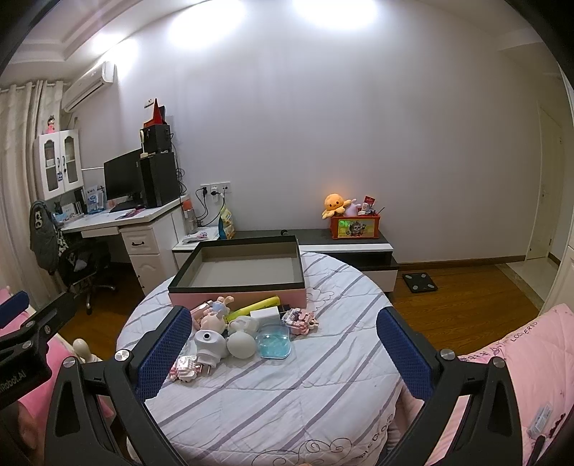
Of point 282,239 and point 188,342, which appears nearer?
point 188,342

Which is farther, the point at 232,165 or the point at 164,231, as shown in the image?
the point at 232,165

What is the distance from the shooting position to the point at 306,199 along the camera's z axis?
5.143 ft

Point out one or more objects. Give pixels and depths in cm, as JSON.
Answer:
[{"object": "blue-liquid case", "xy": [274, 341], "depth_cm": 32.7}, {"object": "striped quilt", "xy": [287, 394], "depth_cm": 24.8}, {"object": "yellow marker", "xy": [255, 305], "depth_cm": 38.2}, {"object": "grey ball", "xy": [241, 344], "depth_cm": 30.6}, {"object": "scale", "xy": [420, 281], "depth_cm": 152.1}]

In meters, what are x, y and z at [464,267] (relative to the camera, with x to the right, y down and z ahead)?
(1.784, 0.211, 1.633)

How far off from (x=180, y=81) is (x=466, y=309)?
2.78 metres

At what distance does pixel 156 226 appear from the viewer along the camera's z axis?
122.9 cm

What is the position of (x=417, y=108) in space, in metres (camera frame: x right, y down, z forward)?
(1.006, -1.033, 1.192)

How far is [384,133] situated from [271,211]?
3.362 ft

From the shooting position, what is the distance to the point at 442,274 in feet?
5.17

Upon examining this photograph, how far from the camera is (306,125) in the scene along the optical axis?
1.35 m

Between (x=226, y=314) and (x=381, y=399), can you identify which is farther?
(x=226, y=314)

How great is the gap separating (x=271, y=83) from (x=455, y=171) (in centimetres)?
158.5

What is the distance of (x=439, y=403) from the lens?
4.0 cm

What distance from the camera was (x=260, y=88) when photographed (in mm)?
1261

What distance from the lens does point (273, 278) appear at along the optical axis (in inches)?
20.23

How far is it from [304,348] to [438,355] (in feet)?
0.96

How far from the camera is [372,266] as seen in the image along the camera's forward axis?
1.31 m
